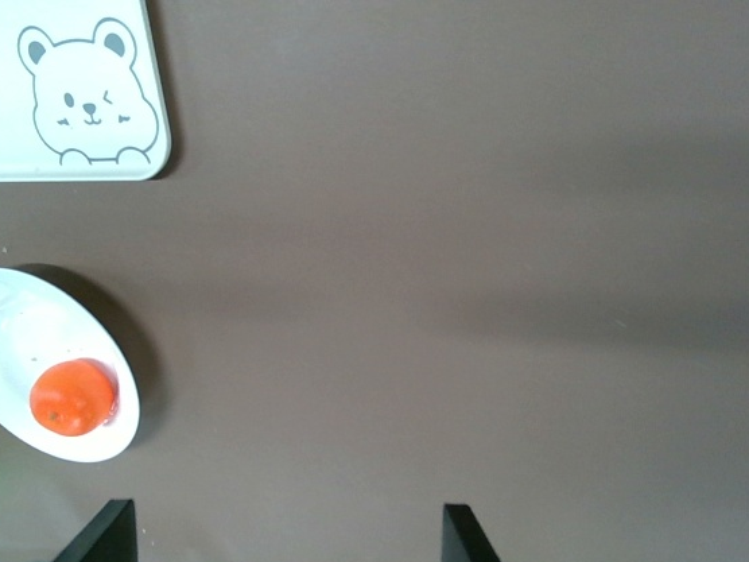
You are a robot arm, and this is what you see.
Am I to the right of the orange, meaning I should slide left?
yep
Robot, how far forward along the approach axis is the orange from your fingertips? I need it in centimeters. Tell me briefly.
33.0 cm forward.
